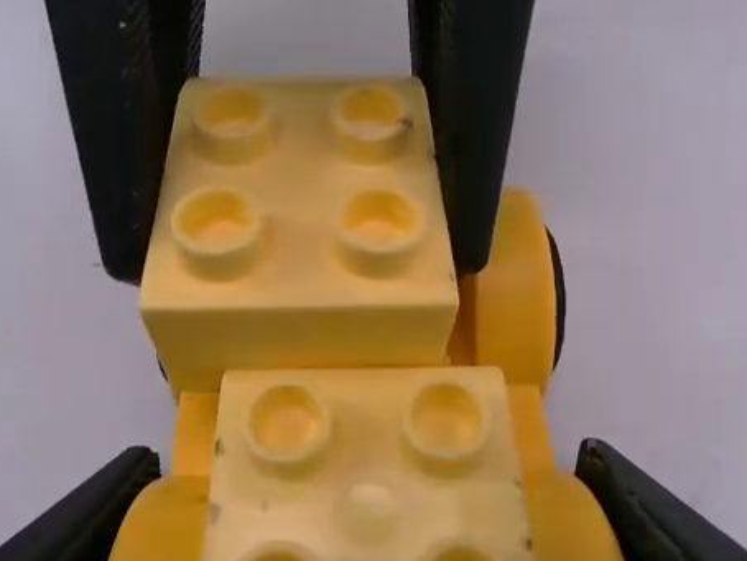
[request] Work out how far left or right the yellow car @ (155, 558) is from the claw.
[reply] 2.1 centimetres left.
